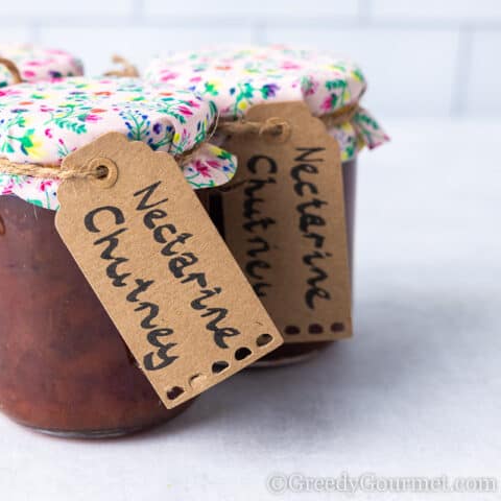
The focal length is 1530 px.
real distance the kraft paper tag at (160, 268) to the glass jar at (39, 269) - 4 centimetres
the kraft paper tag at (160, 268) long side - 8 centimetres
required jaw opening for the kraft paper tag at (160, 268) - 4 centimetres
